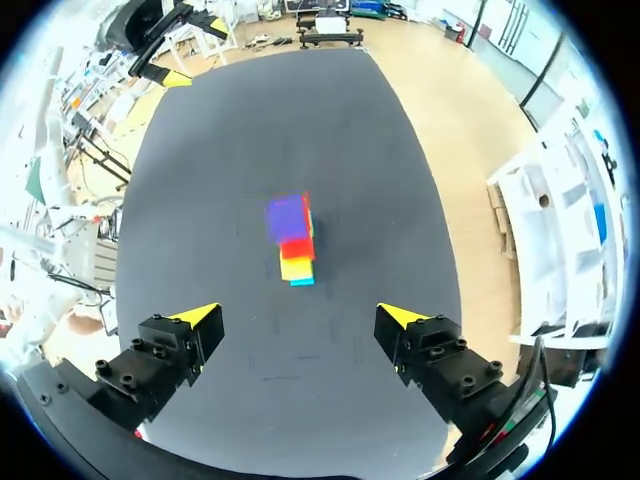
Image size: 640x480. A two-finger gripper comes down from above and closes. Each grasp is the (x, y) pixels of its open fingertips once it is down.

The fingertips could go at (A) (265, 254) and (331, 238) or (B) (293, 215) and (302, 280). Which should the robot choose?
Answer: A

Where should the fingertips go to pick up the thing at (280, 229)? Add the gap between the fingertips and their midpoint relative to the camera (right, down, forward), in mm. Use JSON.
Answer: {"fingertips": [[268, 237], [322, 230]], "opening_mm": 58, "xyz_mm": [-12, 1, 224]}

